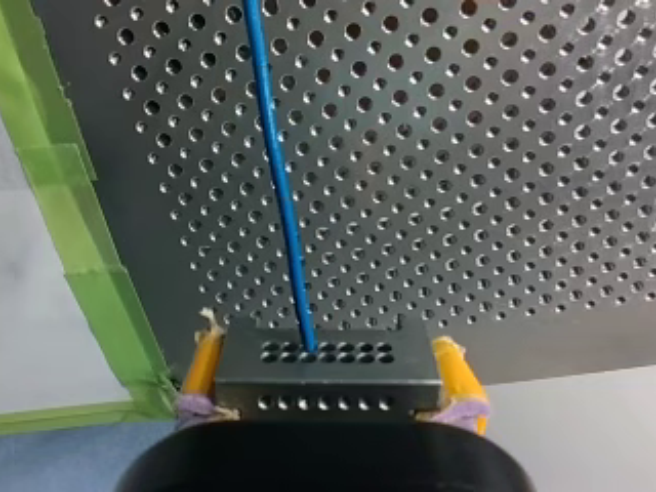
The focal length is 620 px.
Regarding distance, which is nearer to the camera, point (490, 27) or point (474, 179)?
point (490, 27)

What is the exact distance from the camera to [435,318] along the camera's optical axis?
43.8 centimetres

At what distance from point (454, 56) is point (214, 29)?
12.9 cm

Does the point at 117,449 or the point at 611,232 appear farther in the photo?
the point at 117,449

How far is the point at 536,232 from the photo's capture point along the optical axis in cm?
39.8

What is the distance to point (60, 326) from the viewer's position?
45.1 centimetres

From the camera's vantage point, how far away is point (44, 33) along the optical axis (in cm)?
33.4

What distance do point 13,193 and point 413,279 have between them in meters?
0.264

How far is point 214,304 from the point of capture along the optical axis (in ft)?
1.425

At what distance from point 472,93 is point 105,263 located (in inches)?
10.22

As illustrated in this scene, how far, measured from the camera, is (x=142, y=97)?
13.87 inches

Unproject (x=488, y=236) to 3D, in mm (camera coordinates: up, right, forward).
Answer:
(6, 104, 400)

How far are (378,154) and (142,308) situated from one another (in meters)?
0.202

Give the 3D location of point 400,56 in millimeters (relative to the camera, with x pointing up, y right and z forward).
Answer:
(104, 40, 341)

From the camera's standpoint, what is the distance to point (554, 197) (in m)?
0.384

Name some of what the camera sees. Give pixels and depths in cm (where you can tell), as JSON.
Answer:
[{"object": "dark connector", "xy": [326, 390]}, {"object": "perforated table", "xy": [517, 162], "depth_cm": 37.1}, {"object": "blue cable", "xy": [279, 185]}]

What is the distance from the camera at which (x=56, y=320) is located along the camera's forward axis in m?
0.447

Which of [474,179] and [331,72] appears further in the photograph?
[474,179]
